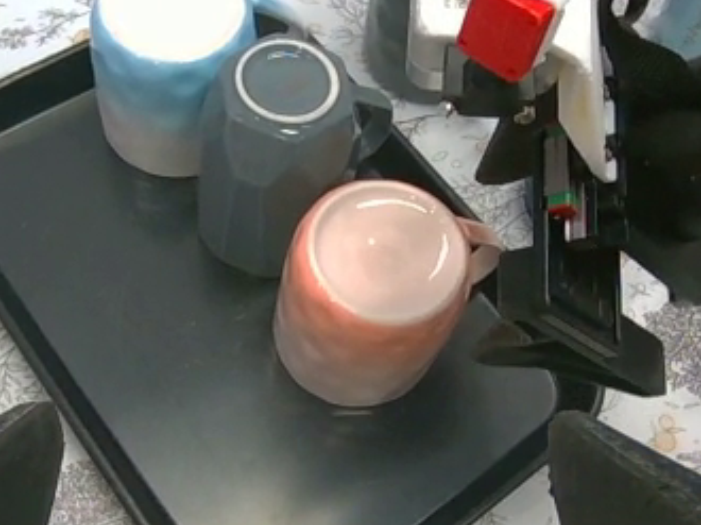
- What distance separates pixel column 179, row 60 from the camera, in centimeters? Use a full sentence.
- The range from the camera to pixel column 179, row 60 is 40.4 cm.
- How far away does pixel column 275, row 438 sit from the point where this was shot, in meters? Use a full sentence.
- Pixel column 275, row 438 sits 0.412 m from the camera.
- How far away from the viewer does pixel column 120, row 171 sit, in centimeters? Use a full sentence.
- Pixel column 120, row 171 lies at roughly 47.2 cm from the camera.
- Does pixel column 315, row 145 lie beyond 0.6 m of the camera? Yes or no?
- No
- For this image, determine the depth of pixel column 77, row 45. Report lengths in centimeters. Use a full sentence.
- Looking through the camera, pixel column 77, row 45 is about 48.1 cm away.
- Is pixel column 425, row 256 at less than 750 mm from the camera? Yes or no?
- Yes
